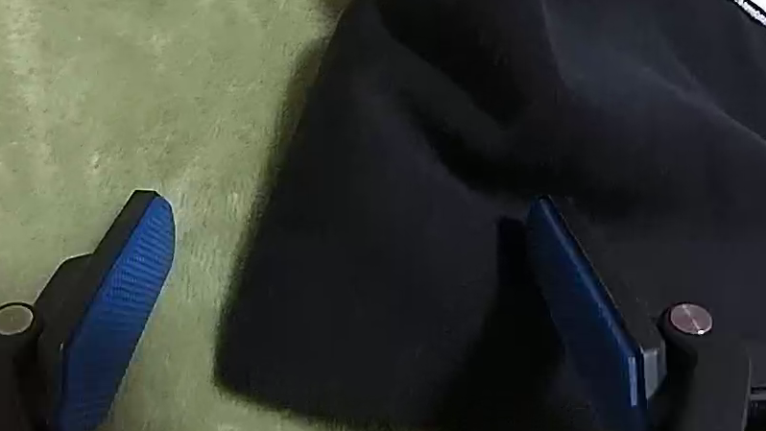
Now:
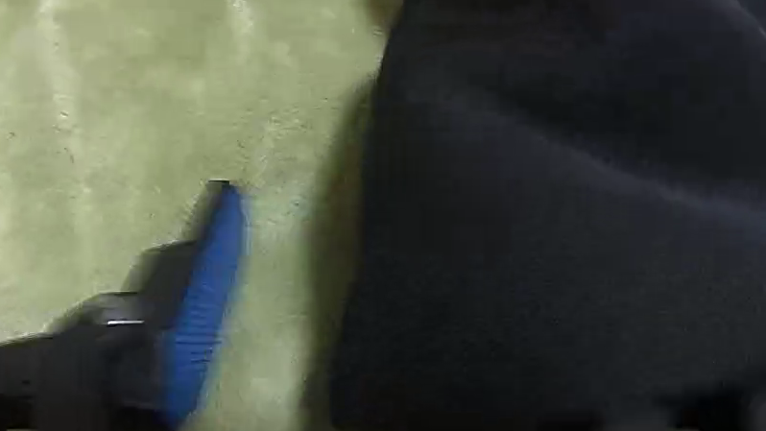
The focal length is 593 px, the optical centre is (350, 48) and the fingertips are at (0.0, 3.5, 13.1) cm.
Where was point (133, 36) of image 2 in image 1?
out of view
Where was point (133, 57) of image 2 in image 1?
out of view
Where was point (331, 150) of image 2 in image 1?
[283, 118]
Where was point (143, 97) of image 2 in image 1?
[103, 44]
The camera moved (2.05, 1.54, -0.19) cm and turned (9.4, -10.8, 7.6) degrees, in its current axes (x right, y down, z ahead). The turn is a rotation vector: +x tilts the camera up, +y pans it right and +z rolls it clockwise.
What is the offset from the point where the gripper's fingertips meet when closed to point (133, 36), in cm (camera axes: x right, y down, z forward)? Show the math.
Match in image 1: out of view, so can't triangulate
Depth by eye ≈ 15.5 cm
Right of the camera ≈ -5.9 cm
Down from the camera ≈ -0.3 cm
From the fingertips = (right, down, depth) - fingertips = (-5.9, -0.3, 15.5) - (0.0, 3.5, 13.1) = (-5.9, -3.8, 2.4) cm
If I closed now, would that point be between the fingertips? no
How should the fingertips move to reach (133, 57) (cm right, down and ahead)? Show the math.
Match in image 1: out of view, so can't triangulate
Depth by eye ≈ 15.1 cm
Right of the camera ≈ -5.8 cm
Down from the camera ≈ 0.2 cm
From the fingertips = (right, down, depth) - fingertips = (-5.8, 0.2, 15.1) - (0.0, 3.5, 13.1) = (-5.8, -3.3, 2.0) cm
If I closed now, would that point be between the fingertips? no
